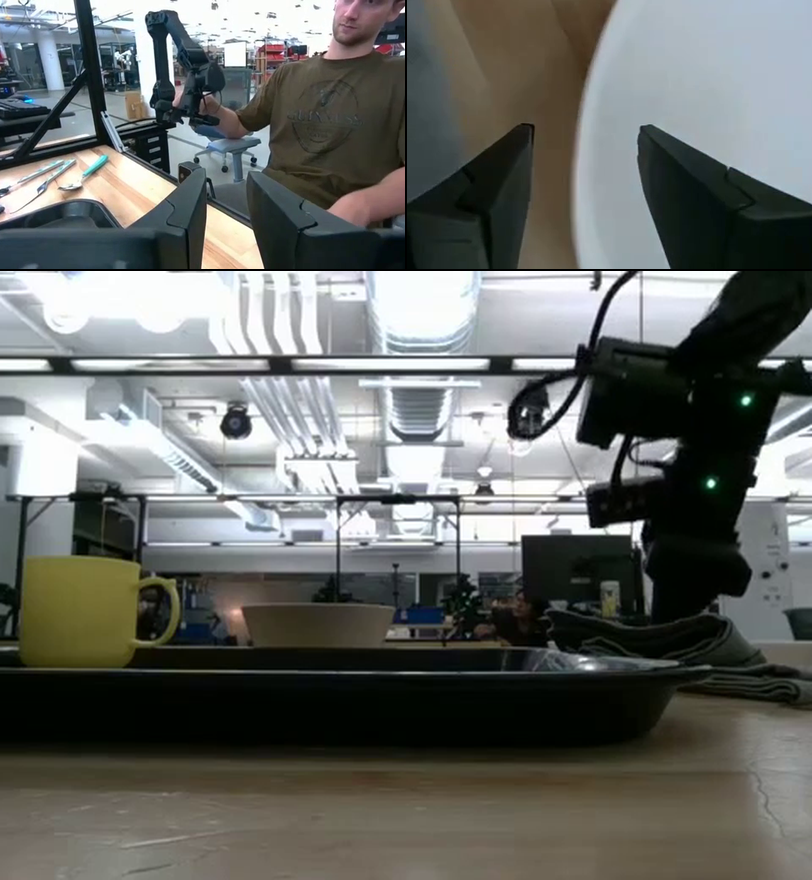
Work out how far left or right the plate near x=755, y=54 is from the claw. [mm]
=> right: 90
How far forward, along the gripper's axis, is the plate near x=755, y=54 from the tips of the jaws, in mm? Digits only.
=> 78
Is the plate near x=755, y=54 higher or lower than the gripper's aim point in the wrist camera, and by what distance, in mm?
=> up: 8
